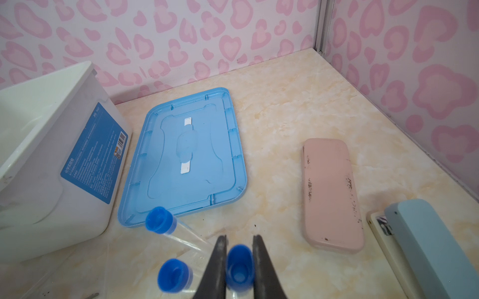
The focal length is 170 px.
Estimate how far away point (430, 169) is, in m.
0.257
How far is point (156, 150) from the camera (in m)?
0.397
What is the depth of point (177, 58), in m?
0.554
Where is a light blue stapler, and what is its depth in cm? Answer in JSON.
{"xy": [427, 245], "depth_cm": 16.0}
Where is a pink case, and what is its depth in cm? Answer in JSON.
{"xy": [332, 194], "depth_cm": 23.4}
